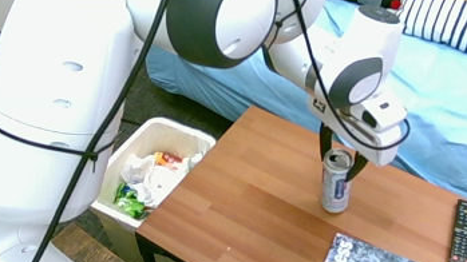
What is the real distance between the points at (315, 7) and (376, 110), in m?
0.33
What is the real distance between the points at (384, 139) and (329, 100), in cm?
14.8
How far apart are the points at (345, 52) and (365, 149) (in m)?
0.22
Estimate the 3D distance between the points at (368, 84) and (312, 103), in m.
0.22
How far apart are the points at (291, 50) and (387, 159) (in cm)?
26.3
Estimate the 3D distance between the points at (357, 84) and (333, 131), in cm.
25.2
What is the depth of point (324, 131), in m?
1.02
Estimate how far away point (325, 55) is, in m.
0.78
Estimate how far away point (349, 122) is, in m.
0.94
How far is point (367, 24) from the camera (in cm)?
78.9
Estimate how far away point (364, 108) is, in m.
0.87
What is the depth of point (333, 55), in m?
0.77
